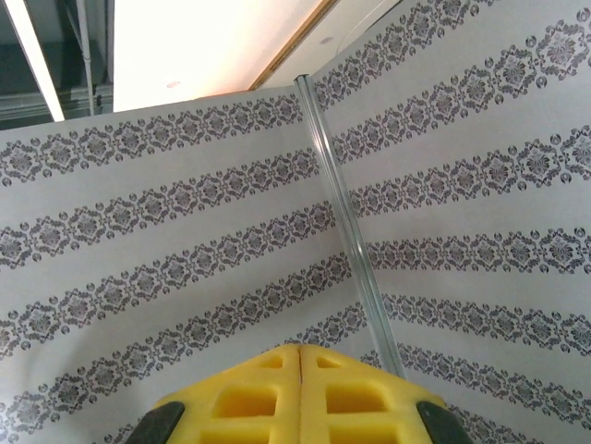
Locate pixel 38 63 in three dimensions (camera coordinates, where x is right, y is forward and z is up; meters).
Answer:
(-1.612, 2.250, 1.016)

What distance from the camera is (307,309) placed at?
0.855m

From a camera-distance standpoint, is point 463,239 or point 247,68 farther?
point 247,68

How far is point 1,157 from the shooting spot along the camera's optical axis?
1.952 feet

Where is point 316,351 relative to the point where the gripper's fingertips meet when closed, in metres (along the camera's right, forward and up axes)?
(0.004, -0.008, 0.006)

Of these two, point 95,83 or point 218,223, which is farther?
point 95,83

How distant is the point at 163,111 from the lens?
723 millimetres

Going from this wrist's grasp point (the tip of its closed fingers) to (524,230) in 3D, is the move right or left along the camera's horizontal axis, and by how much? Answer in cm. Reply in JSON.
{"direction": "right", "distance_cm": 36.0}

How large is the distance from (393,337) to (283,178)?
48.8 cm

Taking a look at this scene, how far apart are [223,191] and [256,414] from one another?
2.384 feet

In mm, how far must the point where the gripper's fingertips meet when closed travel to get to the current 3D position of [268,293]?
731

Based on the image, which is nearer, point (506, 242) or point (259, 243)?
point (506, 242)

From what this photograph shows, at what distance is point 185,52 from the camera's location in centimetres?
276.7

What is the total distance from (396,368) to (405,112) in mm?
636

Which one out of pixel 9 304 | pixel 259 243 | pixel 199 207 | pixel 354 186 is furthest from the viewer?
pixel 354 186

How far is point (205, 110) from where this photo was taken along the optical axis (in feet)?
2.512

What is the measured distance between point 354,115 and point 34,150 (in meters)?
0.615

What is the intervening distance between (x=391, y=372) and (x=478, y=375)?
0.821 ft

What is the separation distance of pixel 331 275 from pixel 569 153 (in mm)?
542

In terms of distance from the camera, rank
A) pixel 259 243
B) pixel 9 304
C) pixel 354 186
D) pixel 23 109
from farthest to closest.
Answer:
pixel 23 109, pixel 354 186, pixel 259 243, pixel 9 304

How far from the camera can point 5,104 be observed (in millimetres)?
3093

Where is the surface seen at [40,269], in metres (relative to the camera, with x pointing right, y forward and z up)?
(-0.437, 0.615, -0.075)

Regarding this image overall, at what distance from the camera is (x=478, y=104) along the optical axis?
56.4 cm

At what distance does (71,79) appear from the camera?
339.9 centimetres

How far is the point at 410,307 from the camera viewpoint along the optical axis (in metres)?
0.841

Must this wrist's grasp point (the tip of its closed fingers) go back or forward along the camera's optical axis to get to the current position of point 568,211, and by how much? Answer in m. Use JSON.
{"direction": "forward", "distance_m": 0.413}

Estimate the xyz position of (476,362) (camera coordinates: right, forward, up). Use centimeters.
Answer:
(36.5, 72.6, -27.4)
